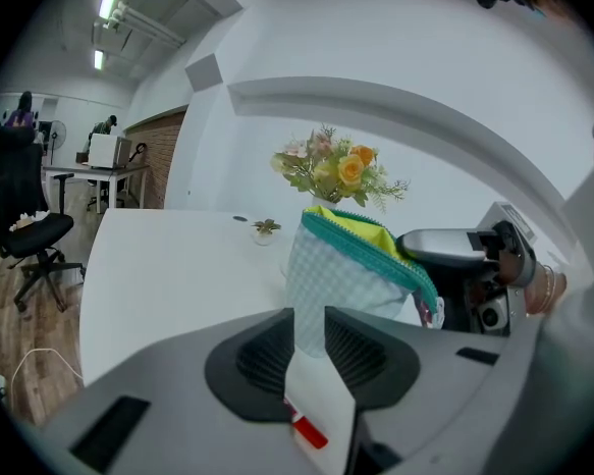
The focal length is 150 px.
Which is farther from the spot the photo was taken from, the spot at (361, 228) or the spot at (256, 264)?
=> The spot at (256, 264)
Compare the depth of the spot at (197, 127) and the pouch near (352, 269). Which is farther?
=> The spot at (197, 127)
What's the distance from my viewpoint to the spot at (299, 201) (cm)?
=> Around 75.4 centimeters
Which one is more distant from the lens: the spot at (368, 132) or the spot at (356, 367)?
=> The spot at (368, 132)
